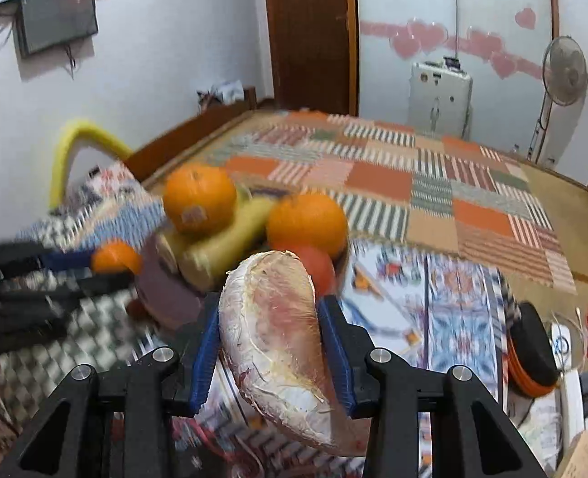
I need to know which is nearer the camera, the surface at [370, 73] or the surface at [341, 53]. Return JSON.
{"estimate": "surface at [370, 73]"}
What's the range from the camera to the surface at [313, 86]? Give it in metres. Return JSON.
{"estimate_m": 2.44}
Quick one: depth of the surface at [317, 98]? Give it in metres. Return JSON.
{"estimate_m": 2.51}
Which of the surface at [334, 441] and the surface at [440, 43] is at the front, depth-wise? Return JSON.
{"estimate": "surface at [334, 441]"}
